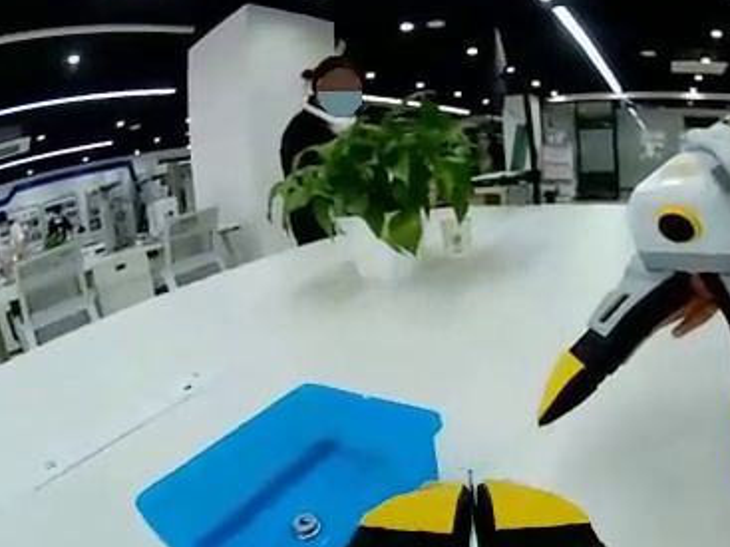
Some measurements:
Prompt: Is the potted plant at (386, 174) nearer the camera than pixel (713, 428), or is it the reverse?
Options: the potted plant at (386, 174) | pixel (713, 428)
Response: pixel (713, 428)

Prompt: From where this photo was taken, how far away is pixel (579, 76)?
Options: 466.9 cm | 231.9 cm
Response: 466.9 cm

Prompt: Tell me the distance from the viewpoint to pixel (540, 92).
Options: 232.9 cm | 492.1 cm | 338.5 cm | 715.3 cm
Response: 492.1 cm

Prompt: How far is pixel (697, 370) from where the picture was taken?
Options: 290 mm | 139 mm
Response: 290 mm

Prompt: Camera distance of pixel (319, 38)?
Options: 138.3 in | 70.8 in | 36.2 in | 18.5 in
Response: 138.3 in

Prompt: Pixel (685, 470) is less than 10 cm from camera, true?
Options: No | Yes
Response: No

